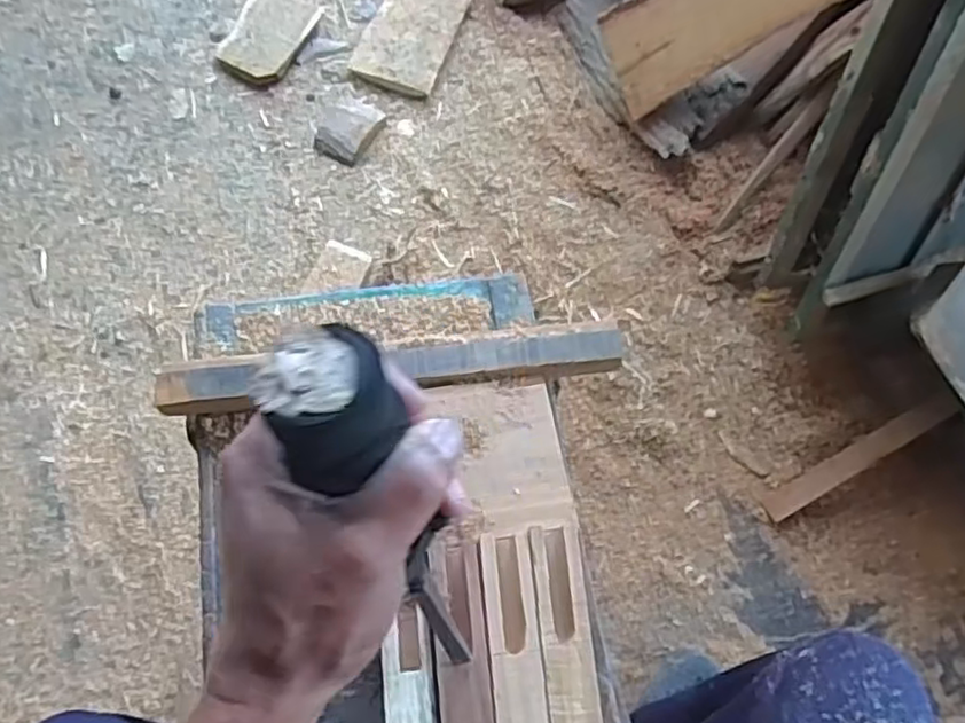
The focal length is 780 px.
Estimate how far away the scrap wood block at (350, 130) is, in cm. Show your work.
Edge pixels: (366, 104), (328, 157)
Actual size ~ 10.0 cm
Size in the image = sqrt((366 - 328)**2 + (157 - 104)**2) = 65 px
Distance = focal length * actual size / size in the image = 780 * 10.0 / 65 = 120.0 cm
